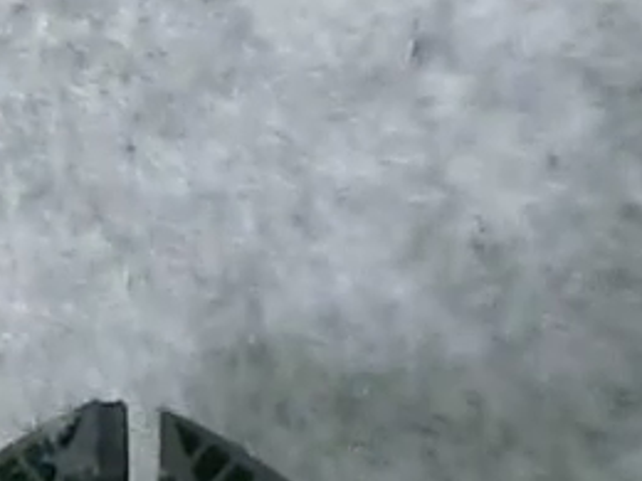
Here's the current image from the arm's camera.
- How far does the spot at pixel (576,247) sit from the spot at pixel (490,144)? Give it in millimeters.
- 20 mm.
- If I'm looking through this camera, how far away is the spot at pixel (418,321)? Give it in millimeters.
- 161 mm.
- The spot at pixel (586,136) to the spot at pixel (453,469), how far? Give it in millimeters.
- 53 mm.
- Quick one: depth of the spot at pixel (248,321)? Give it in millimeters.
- 160 mm.
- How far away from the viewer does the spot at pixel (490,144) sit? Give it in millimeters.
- 168 mm.
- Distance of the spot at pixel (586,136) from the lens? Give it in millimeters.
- 169 mm.
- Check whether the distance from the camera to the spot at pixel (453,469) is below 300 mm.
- Yep.
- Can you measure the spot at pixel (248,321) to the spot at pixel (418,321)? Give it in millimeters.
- 24 mm.
